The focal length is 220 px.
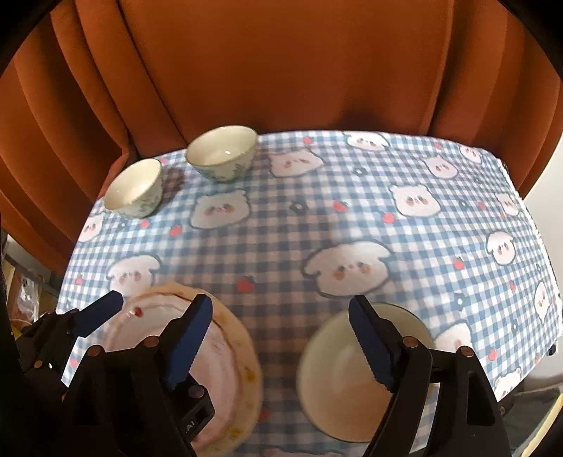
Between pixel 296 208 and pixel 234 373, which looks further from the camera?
pixel 296 208

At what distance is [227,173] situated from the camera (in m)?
0.318

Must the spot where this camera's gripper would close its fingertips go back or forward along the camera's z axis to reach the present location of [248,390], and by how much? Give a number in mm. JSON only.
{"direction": "forward", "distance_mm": 33}

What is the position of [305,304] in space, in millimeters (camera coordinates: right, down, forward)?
(30, 74, 247)

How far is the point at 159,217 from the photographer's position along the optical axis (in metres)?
0.340

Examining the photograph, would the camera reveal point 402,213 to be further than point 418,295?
Yes

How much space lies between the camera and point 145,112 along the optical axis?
32.8cm

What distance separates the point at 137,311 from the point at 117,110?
0.410 metres

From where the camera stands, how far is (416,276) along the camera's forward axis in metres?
0.250

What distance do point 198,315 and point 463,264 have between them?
1.185 feet

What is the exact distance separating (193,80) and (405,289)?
0.499m

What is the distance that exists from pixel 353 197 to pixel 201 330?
0.303 m

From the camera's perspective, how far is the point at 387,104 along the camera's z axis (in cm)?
36.3

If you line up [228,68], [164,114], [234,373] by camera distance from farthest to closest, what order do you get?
[164,114] → [228,68] → [234,373]

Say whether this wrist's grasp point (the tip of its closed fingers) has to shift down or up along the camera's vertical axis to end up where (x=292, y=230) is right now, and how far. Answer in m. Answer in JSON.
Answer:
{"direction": "up", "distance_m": 0.051}

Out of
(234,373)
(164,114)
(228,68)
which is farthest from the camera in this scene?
(164,114)

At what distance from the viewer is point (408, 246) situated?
275 millimetres

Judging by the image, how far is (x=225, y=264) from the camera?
0.283 metres

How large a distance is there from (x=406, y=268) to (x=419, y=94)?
38.5 centimetres

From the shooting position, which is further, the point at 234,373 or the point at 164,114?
the point at 164,114

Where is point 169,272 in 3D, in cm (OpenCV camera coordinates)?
(-15.9, 4.5, 28.1)

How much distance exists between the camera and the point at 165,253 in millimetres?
300

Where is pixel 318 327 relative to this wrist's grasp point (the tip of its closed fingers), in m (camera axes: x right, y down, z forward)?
(0.043, 0.062, 0.102)

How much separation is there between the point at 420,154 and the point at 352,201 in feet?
0.856

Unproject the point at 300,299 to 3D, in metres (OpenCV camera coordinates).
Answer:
(0.024, 0.069, 0.250)

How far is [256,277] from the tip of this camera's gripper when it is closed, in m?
0.145

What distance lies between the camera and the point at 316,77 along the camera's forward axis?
0.324 metres
